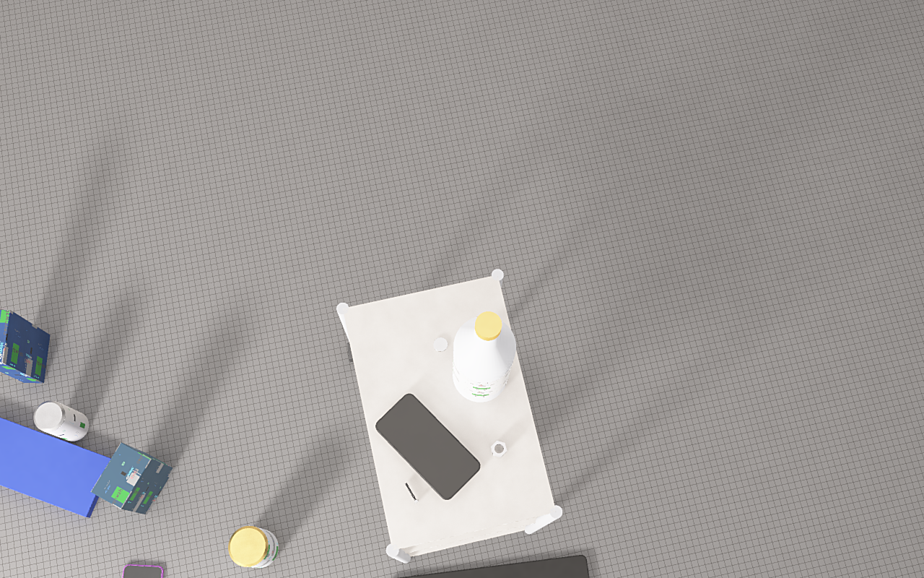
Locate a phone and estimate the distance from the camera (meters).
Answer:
(428, 446), 1.451 meters

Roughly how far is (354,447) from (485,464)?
0.537 metres

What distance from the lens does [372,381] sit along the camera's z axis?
1.481 m

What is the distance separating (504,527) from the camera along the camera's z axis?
1.662m

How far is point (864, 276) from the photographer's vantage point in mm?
2037

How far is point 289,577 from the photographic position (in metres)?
1.878

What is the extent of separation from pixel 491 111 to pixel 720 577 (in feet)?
3.175

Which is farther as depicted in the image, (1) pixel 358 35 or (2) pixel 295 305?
(1) pixel 358 35

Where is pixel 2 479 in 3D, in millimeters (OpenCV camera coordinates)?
(-807, 334, 1893)

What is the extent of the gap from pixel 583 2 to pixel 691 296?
2.105 feet

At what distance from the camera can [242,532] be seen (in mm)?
1779

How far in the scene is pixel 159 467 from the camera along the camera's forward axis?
1838 mm

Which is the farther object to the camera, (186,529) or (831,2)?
(831,2)

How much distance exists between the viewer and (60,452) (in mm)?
1906

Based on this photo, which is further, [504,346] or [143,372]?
[143,372]

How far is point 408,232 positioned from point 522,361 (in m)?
0.329

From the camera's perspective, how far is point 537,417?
77.08 inches

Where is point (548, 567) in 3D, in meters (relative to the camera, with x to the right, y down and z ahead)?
(0.152, 0.485, 1.877)
